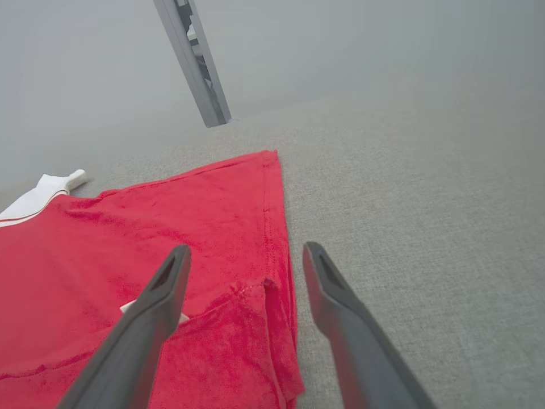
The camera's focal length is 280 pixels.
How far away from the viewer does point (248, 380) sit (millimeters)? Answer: 140
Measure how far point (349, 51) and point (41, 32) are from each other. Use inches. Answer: 24.6
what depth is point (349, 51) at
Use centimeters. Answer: 61.1
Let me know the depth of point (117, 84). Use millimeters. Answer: 612
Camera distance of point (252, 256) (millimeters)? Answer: 204
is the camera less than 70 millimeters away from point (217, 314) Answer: No
